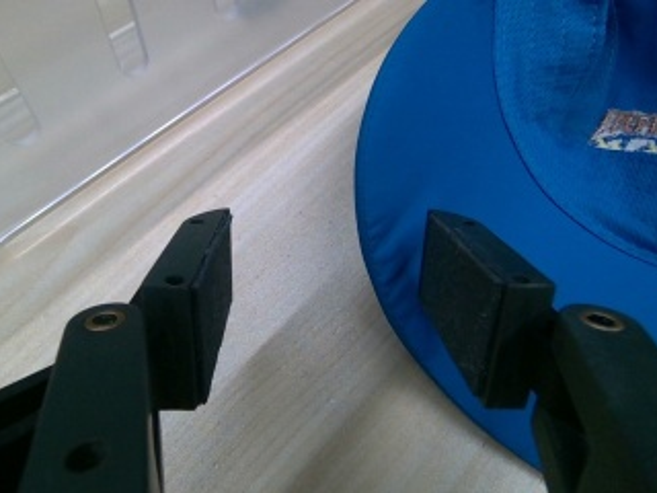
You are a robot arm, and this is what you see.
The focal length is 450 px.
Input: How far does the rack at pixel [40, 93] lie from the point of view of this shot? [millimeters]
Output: Roughly 119 millimeters.
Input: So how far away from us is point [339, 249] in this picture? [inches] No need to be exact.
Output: It's about 5 inches away.
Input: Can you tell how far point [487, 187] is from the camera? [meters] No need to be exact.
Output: About 0.14 meters from the camera.
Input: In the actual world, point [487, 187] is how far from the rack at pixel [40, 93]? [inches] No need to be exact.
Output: Approximately 5 inches.
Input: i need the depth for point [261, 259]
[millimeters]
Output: Roughly 137 millimeters.
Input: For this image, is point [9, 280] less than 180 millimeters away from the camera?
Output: yes
